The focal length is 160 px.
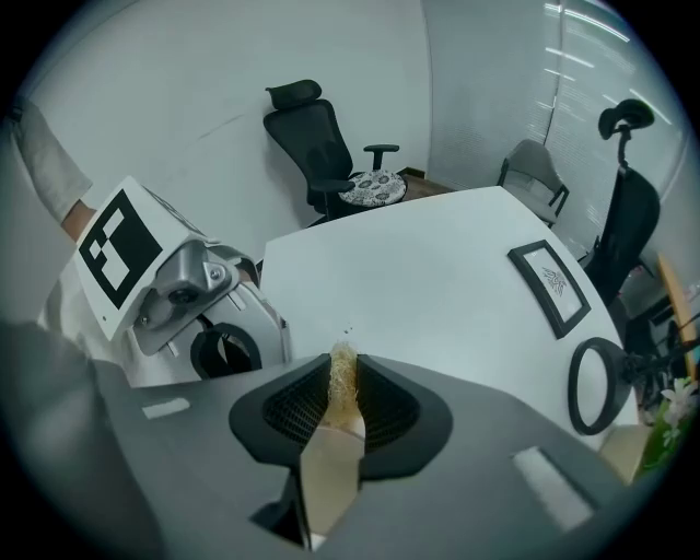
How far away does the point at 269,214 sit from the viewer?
1.149 metres

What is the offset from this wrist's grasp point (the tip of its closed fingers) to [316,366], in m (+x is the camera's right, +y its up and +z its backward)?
(-0.012, -0.003, 0.016)

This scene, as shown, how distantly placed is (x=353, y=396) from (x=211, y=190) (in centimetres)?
127.9

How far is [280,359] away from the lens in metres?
0.104

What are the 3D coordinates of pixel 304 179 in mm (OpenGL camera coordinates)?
(-329, 726, -1145)

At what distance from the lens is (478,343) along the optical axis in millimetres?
155

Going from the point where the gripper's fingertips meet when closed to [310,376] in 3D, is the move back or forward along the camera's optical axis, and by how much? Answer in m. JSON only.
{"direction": "back", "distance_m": 0.026}

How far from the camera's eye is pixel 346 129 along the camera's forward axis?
3.443 ft

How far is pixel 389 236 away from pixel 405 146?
1762 millimetres

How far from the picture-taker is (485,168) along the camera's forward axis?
111.4 centimetres

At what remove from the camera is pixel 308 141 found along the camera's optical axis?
0.815 meters

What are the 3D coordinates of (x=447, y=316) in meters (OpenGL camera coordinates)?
(0.123, -0.052, -0.181)

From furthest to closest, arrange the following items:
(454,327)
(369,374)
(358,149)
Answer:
(358,149)
(454,327)
(369,374)

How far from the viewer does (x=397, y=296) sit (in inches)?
8.22

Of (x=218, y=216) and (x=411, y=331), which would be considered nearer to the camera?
(x=411, y=331)

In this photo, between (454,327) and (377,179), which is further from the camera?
(377,179)

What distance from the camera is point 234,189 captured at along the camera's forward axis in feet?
2.945

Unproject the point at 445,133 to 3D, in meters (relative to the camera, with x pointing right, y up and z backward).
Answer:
(0.977, 1.403, -1.203)

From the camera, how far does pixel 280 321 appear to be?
113 mm

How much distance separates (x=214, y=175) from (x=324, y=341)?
1.203 meters

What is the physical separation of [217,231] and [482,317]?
1399mm

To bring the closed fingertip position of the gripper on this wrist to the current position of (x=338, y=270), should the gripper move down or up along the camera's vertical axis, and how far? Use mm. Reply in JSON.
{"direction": "up", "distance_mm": 59}

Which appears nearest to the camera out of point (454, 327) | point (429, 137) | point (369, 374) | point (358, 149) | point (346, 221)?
point (369, 374)

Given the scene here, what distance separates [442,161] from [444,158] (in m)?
0.047

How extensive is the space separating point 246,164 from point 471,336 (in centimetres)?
131.0

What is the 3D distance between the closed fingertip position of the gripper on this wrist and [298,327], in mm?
118

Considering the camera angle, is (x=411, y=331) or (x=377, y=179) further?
(x=377, y=179)
